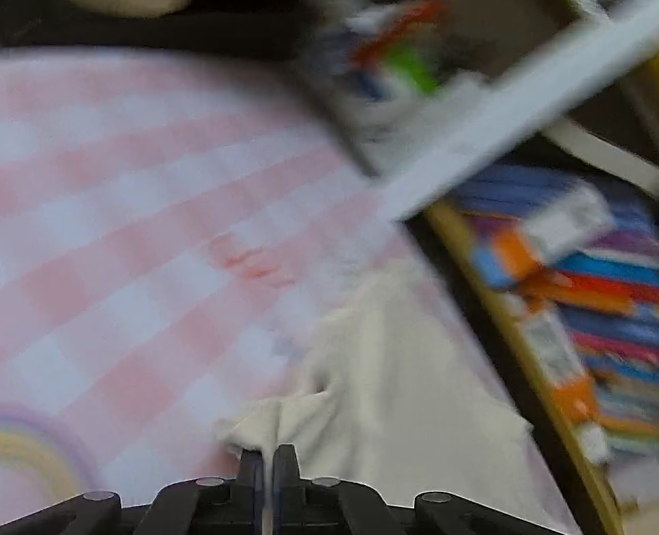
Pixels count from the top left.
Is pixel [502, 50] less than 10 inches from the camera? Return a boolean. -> False
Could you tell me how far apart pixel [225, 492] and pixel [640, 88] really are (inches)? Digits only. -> 22.8
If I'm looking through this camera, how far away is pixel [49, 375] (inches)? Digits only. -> 6.4
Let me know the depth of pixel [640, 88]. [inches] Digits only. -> 18.4
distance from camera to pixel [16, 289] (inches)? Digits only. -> 6.7
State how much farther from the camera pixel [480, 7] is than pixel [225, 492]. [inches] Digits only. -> 20.8
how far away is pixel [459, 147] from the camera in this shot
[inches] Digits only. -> 18.6
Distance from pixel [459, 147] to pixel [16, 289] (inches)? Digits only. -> 16.0
